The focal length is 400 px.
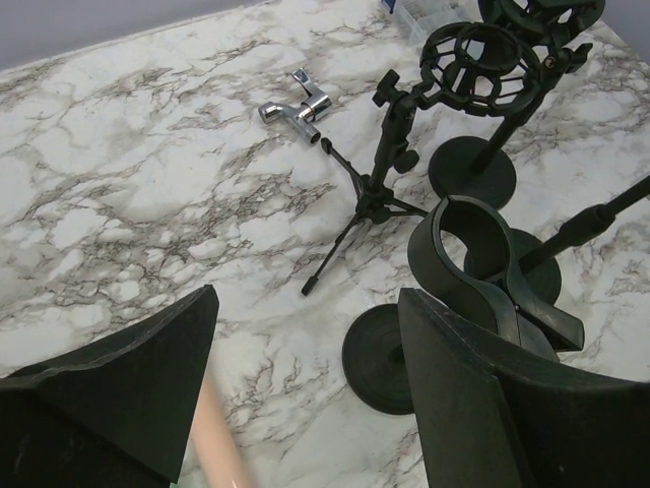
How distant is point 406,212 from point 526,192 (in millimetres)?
179

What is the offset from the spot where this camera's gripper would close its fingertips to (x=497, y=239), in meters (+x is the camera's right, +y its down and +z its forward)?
(0.095, -0.024, 0.058)

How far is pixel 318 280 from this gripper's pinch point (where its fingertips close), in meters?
0.285

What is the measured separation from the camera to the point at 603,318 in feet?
1.465

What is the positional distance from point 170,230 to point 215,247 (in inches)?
2.18

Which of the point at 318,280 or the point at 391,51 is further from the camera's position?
the point at 391,51

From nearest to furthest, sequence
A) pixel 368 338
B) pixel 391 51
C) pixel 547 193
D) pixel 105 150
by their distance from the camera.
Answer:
pixel 368 338 → pixel 105 150 → pixel 547 193 → pixel 391 51

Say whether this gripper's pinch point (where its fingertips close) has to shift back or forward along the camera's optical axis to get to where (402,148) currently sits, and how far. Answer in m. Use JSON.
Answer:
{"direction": "forward", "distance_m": 0.172}

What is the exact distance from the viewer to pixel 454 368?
90mm

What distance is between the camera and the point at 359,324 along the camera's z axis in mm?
409

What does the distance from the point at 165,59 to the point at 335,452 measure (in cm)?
52.8

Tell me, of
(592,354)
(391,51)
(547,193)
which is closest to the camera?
(592,354)

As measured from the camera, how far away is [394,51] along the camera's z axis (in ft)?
1.891

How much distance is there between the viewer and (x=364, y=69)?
0.558 m

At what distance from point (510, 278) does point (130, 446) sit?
0.573 feet

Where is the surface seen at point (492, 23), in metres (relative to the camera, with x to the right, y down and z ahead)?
(0.140, -0.191, 0.335)

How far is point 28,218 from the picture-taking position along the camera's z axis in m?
0.431

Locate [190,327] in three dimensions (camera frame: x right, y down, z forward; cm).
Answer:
(-4.2, 2.4, 12.0)

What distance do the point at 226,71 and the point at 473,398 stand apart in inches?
21.82

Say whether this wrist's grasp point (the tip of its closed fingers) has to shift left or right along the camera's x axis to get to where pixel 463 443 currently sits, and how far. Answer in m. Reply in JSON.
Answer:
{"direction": "right", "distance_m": 0.036}

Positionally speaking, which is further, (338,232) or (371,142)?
(371,142)

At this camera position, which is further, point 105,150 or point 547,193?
point 547,193

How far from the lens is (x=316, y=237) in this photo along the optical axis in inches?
17.81

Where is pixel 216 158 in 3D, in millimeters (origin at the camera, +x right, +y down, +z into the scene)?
(-134, -110, 481)

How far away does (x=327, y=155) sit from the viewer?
49.6cm

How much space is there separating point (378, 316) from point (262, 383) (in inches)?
5.27

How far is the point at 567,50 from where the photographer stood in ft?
1.087
